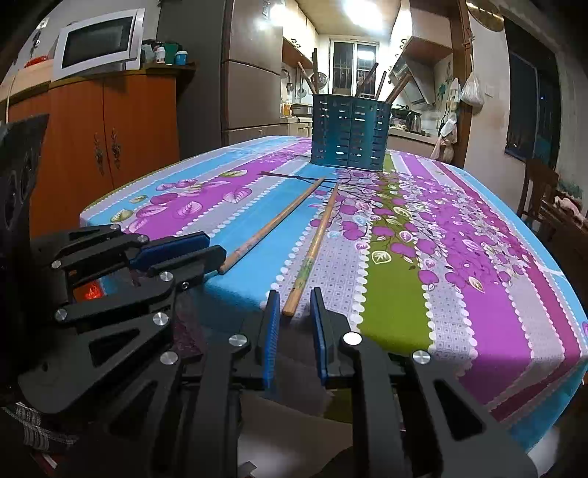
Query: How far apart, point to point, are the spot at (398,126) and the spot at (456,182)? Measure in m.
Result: They're about 1.835 m apart.
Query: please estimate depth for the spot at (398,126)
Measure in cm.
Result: Roughly 184.2 cm.
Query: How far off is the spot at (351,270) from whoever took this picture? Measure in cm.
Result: I'd say 16.2 cm.
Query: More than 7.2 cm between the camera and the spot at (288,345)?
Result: Yep
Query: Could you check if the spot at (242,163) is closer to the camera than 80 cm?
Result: Yep
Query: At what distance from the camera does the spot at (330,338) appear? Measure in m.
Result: The camera is 0.082 m from the spot at (330,338).
